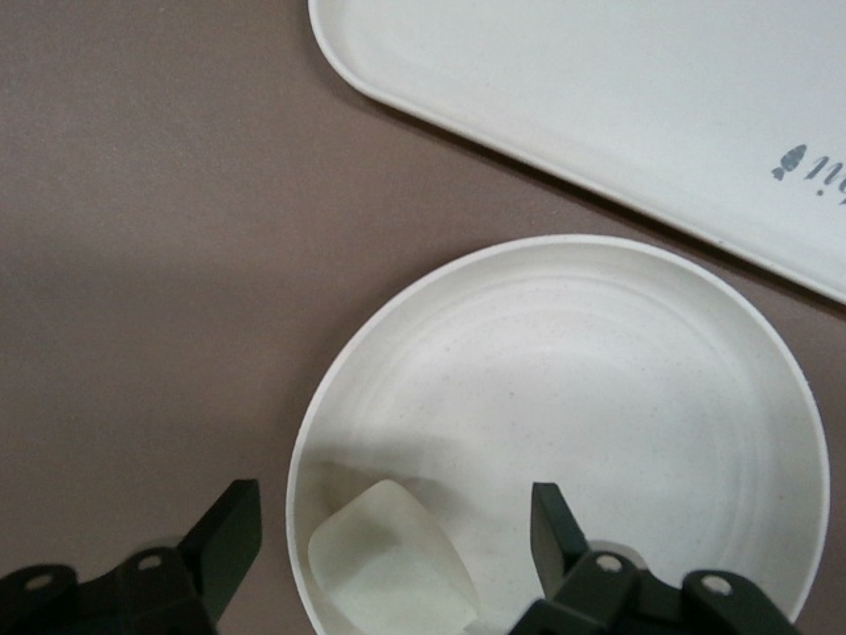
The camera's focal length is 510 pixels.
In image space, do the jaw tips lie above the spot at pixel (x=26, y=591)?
yes
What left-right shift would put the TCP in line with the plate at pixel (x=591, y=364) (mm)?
75 mm right
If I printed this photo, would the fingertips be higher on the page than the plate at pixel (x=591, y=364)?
no
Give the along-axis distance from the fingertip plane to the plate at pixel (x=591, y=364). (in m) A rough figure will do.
0.04 m
